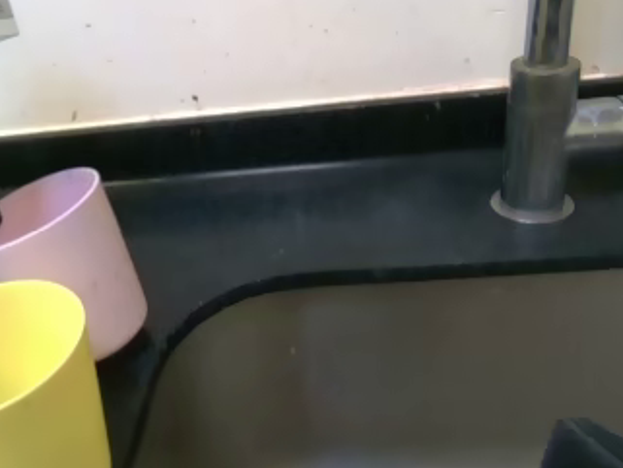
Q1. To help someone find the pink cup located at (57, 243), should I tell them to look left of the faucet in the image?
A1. yes

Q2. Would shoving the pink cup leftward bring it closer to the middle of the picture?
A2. no

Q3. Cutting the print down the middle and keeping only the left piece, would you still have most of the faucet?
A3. no

